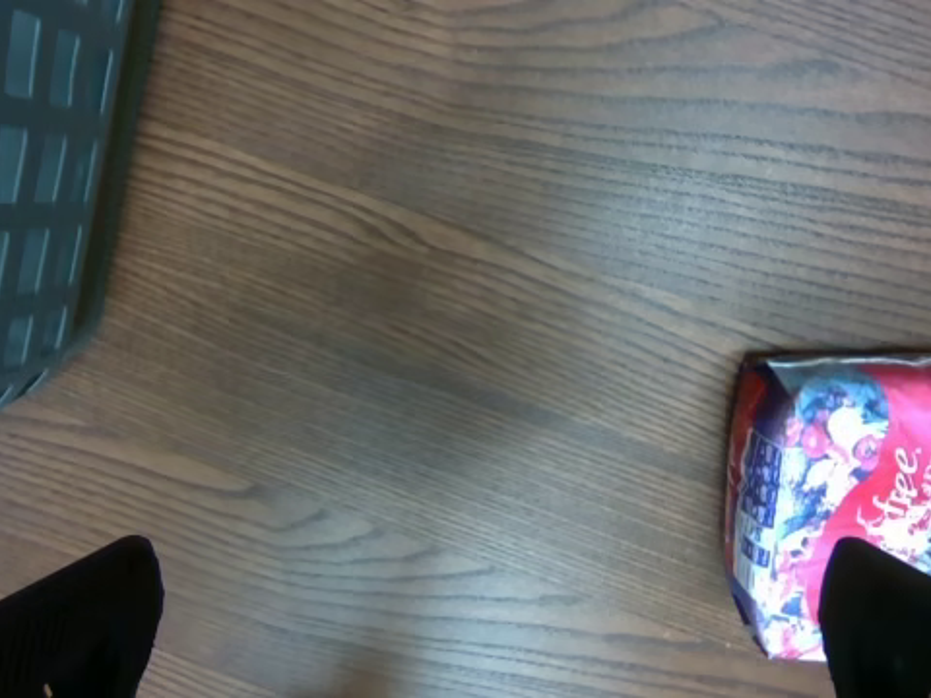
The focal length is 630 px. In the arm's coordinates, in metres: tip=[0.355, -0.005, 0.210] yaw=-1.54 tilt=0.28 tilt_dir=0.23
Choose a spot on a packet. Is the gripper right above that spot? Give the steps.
Packet: pixel (885, 443)
Going straight down, the gripper lands at: (502, 341)
Error right in the picture ≈ 0.153 m
Error up in the picture ≈ -0.028 m
Picture right, in the arm's axes = (cos(yaw), sin(yaw)) = (cos(-1.54), sin(-1.54)) = (0.031, -1.000)
Picture up, in the arm's axes = (-sin(yaw), cos(yaw)) = (1.000, 0.031)
Move = error right × picture right + error up × picture up = 0.153 × (0.031, -1.000) + (-0.028) × (1.000, 0.031) = (-0.023, -0.154) m
New position = tip + move = (0.355, -0.005) + (-0.023, -0.154) = (0.332, -0.159) m
Distance to move = √((-0.023)² + (-0.154)²) = 0.156 m
Lined up (within 0.02 m)? 0.156 ≥ 0.02, so no
